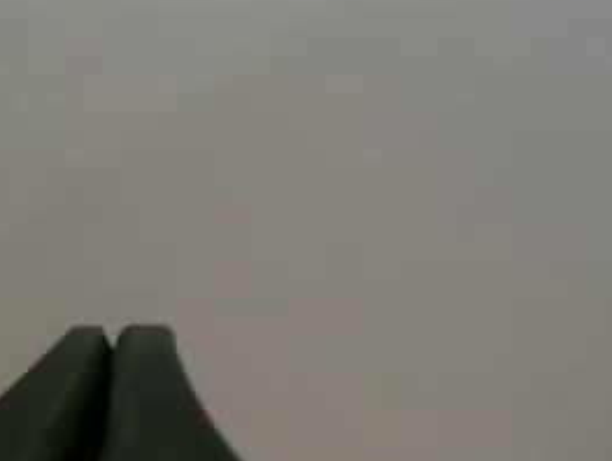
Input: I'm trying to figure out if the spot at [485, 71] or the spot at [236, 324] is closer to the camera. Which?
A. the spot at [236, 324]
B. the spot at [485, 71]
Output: B. the spot at [485, 71]
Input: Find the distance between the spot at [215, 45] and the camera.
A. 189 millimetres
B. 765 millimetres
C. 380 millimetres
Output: C. 380 millimetres
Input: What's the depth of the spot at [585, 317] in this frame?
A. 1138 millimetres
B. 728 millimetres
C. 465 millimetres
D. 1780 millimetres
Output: C. 465 millimetres
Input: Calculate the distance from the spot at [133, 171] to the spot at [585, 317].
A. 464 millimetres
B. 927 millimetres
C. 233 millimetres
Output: C. 233 millimetres
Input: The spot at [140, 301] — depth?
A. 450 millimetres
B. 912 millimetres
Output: A. 450 millimetres
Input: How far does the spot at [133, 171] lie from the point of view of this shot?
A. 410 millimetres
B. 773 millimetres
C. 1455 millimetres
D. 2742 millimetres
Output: A. 410 millimetres
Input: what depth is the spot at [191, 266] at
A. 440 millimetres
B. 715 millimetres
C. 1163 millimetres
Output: A. 440 millimetres
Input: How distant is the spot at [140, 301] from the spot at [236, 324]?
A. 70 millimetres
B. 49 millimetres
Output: B. 49 millimetres
